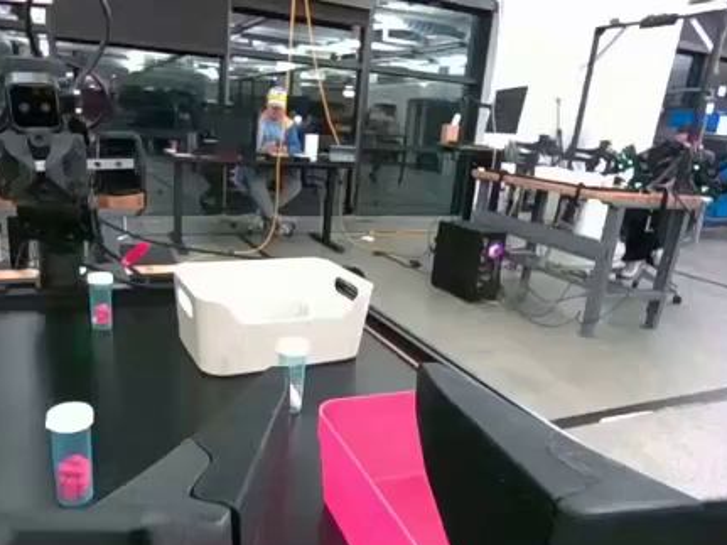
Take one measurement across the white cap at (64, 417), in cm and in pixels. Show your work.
True size ≈ 2.9 cm
Edge pixels: (46, 417), (93, 417)
Size in the image = 93 - 46 = 47 px
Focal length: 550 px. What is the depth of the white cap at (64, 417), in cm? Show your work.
Distance = focal length · true size / size in the image = 550 · 2.9 / 47 = 33.9 cm
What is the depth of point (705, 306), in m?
4.050
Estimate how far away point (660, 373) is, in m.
2.859
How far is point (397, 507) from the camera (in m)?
0.372
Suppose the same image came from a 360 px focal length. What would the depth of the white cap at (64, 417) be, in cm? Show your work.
Distance = focal length · true size / size in the image = 360 · 2.9 / 47 = 22.2 cm
